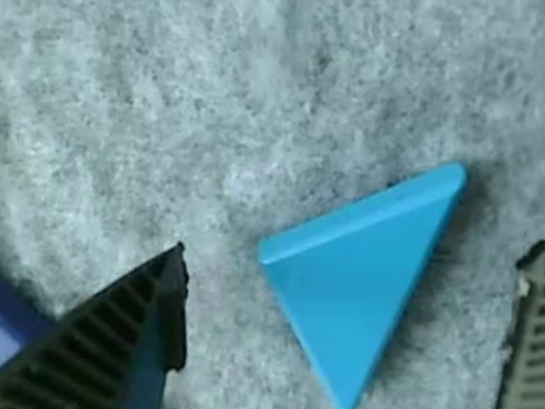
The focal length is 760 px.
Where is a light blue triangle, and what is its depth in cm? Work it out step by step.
Location: (347, 268)
Edge pixels: (285, 232), (410, 295)
Size in pixels = √((410 - 285)² + (295 - 232)²) = 140 px
Real size ≈ 2.1 cm
Distance from the camera = focal length · real size / size in pixels = 760 · 2.1 / 140 = 11.4 cm
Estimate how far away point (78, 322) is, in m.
0.11
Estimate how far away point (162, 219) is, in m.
0.13
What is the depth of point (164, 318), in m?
0.12
